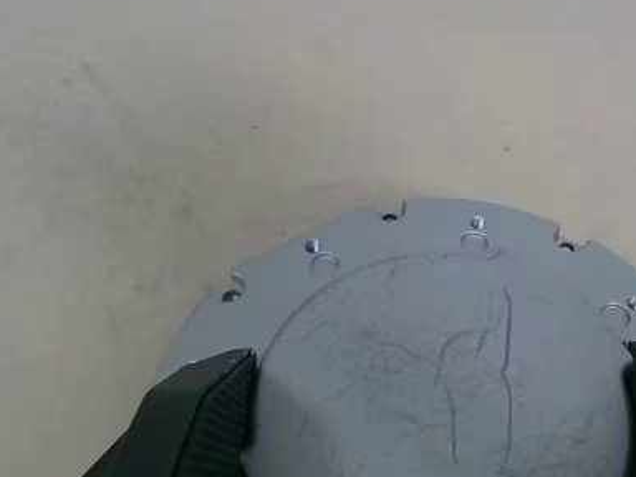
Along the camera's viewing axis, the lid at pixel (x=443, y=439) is 3.3 inches out.
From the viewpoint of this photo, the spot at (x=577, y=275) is 4.1 inches away.
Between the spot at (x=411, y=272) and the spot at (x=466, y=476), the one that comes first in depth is the spot at (x=466, y=476).
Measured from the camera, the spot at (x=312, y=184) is 6.7 inches away.
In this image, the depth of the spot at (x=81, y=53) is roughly 8.2 inches.
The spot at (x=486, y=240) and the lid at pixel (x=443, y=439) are 1.5 inches apart.
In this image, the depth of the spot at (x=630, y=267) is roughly 4.2 inches.
